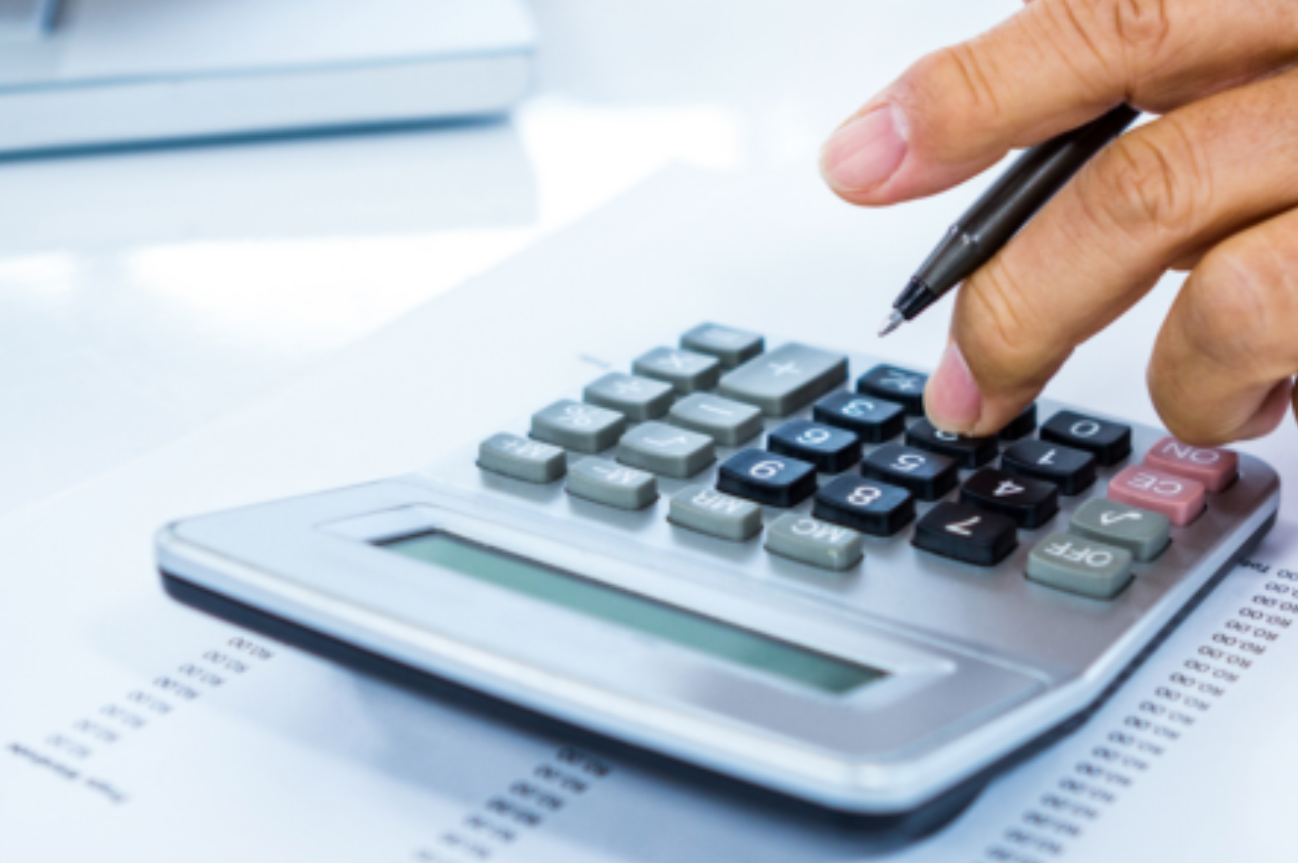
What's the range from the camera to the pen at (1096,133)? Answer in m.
~0.355 m.

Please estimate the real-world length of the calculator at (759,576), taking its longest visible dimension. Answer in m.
~0.140 m.

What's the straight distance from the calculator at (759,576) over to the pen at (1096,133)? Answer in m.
~0.094 m.

